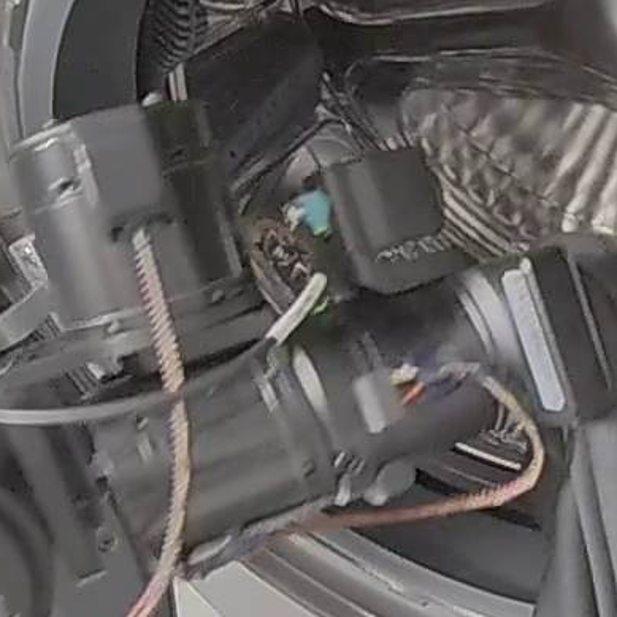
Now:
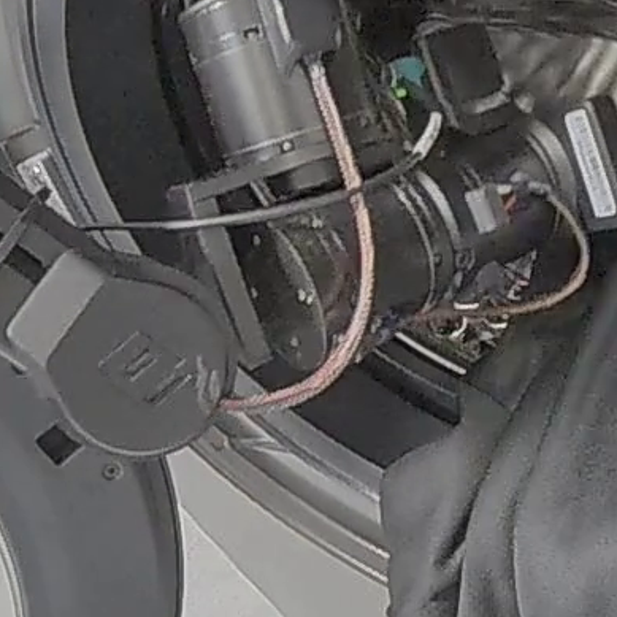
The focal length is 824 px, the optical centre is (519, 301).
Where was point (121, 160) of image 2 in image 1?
hidden
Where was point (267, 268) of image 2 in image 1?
moved
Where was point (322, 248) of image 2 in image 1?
moved
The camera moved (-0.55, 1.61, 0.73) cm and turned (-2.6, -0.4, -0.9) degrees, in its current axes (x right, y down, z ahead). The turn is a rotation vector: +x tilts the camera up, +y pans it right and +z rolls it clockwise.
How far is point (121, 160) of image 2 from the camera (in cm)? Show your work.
Same point in image 1: hidden, so can't triangulate
Estimated depth ≈ 30.0 cm
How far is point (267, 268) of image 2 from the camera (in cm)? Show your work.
Same point in image 1: it moved, so can't triangulate
Estimated depth ≈ 25.2 cm
